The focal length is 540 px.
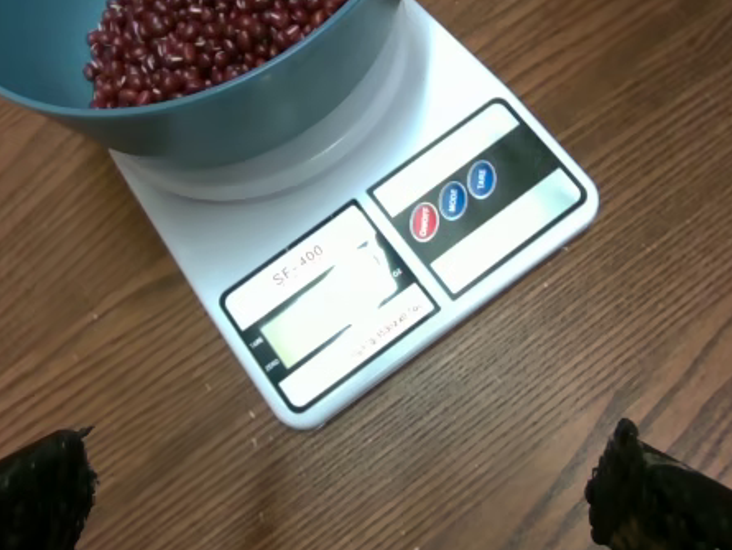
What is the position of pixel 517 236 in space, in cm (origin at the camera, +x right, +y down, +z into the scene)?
(5.8, -1.5, 20.7)

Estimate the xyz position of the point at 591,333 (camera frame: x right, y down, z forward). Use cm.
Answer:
(8.7, 2.3, 20.8)

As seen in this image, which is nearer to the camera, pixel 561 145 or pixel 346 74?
pixel 346 74

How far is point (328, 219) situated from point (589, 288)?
10.7 centimetres

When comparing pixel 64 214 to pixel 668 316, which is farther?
pixel 64 214

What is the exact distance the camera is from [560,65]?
245 millimetres

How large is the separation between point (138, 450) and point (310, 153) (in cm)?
13.8

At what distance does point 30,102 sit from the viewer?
14.4 cm

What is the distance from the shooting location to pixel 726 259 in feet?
0.69

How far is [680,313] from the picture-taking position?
0.675 feet

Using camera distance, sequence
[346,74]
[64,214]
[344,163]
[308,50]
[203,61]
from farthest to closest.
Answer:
1. [64,214]
2. [344,163]
3. [203,61]
4. [346,74]
5. [308,50]

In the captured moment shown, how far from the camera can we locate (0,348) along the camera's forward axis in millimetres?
237

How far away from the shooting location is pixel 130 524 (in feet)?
0.68

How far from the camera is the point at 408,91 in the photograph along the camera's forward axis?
0.22 metres

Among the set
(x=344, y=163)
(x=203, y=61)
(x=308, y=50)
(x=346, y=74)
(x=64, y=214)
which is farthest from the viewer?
(x=64, y=214)

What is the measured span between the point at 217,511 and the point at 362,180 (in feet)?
0.46

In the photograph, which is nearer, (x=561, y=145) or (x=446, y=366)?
(x=446, y=366)

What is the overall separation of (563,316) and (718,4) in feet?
0.54

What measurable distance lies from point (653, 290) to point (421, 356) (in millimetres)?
94

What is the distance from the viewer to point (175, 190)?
0.22 m

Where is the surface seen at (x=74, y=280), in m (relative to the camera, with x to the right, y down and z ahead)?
(-0.135, 0.003, 0.243)

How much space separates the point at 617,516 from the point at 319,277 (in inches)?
5.29

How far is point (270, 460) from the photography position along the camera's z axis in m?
0.21
